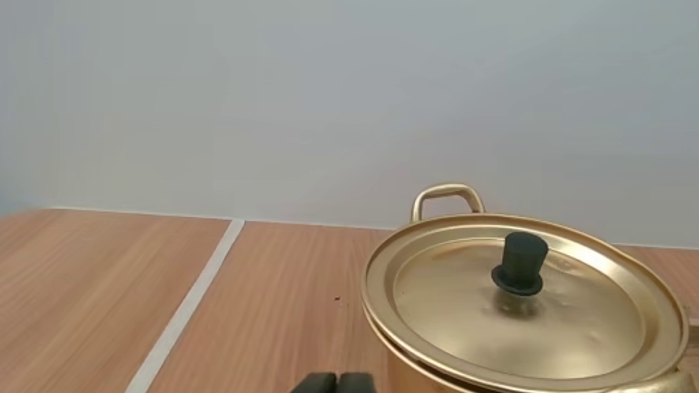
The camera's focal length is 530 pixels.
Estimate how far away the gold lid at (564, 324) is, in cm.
27.7
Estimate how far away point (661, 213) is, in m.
0.480
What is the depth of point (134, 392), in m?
0.306
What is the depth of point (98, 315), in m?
0.365
